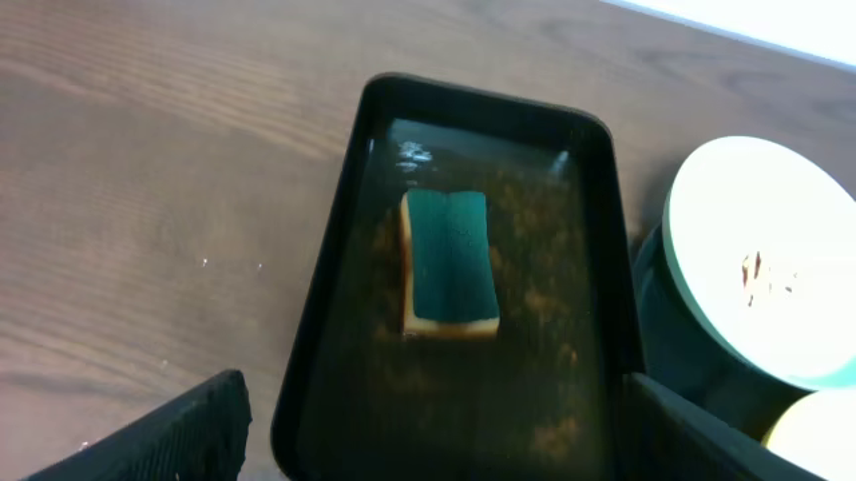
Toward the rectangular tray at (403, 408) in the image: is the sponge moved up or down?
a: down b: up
a: down
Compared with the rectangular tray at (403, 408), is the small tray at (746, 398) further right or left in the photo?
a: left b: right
b: right
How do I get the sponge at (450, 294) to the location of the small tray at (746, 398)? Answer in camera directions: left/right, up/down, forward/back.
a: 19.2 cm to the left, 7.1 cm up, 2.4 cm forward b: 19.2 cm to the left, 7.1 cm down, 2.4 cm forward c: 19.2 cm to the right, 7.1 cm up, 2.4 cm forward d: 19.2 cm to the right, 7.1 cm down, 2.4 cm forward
d: 19.2 cm to the right, 7.1 cm down, 2.4 cm forward
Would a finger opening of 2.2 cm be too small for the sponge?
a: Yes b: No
a: Yes
